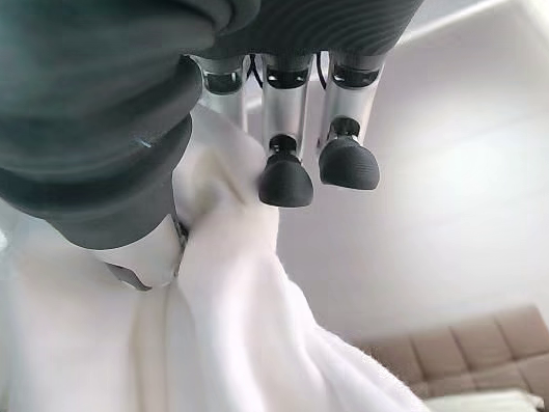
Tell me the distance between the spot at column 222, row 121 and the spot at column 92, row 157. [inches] 2.8
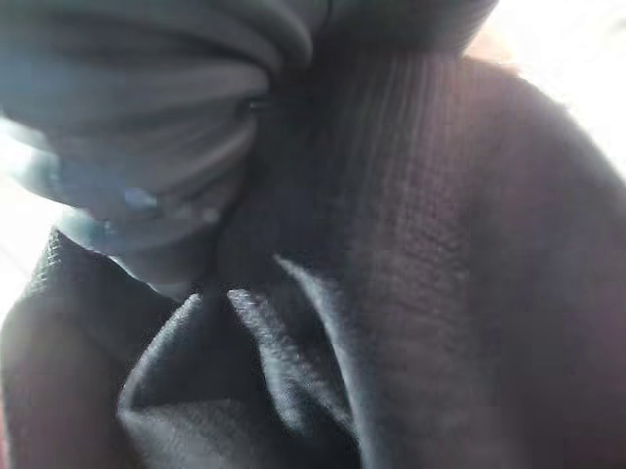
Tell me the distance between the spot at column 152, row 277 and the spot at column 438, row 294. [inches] 2.2
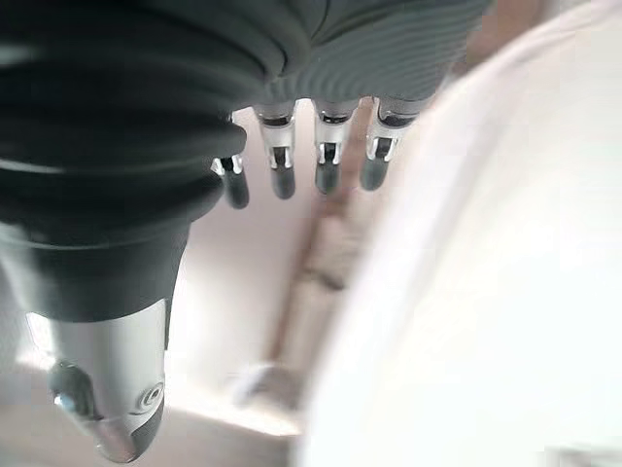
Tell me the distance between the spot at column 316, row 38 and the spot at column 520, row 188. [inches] 27.4
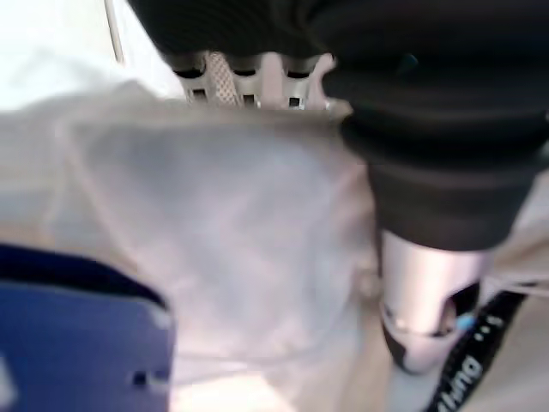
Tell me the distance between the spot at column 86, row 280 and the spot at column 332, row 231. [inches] 3.5
